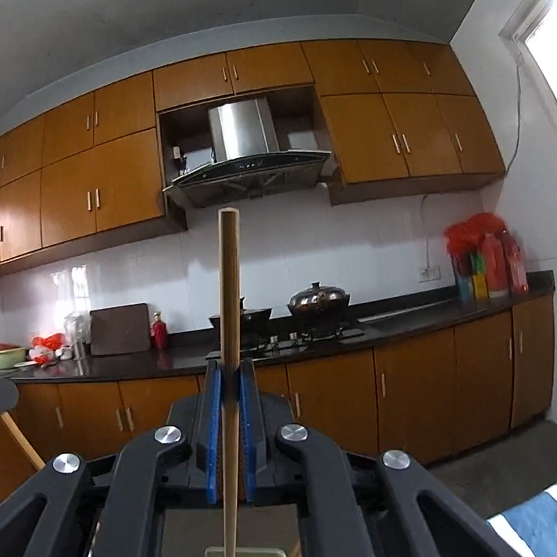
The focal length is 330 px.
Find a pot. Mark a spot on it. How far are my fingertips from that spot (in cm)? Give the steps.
Where the fingertips would meet: pixel (233, 377), depth ≈ 12.9 cm
Pot: pixel (318, 300), depth ≈ 146.2 cm
Ahead = object depth − fingertip depth = 146.2 − 12.9 = 133.3 cm
Right of the fingertips ≈ 39.6 cm
Down from the fingertips ≈ 2.3 cm
Total distance = √(ahead² + right² + down²) = √(133.3² + 39.6² + 2.3²) = 139.1 cm
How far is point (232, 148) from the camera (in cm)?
159.5
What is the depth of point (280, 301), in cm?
184.3
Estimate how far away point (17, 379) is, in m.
1.460
